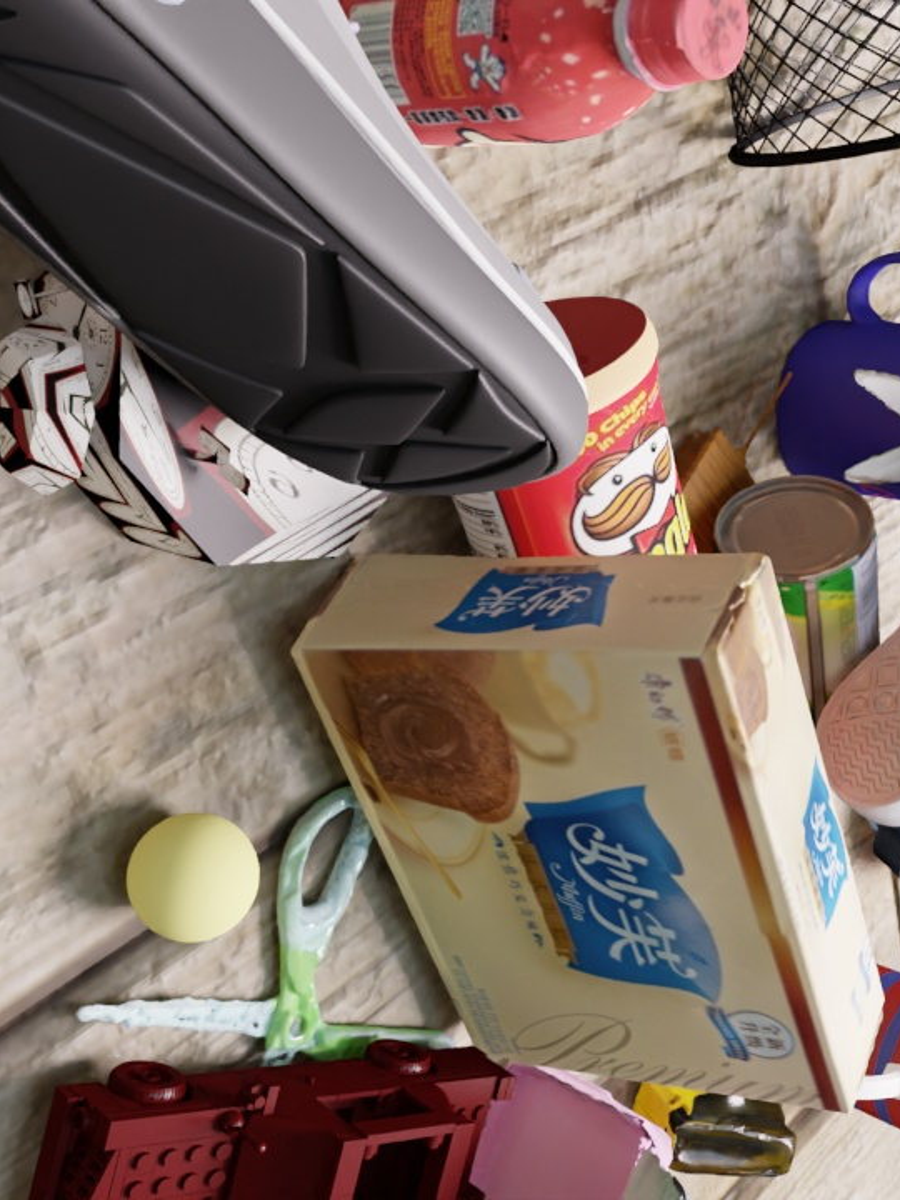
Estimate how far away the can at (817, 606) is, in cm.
65.6
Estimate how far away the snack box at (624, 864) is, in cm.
52.8
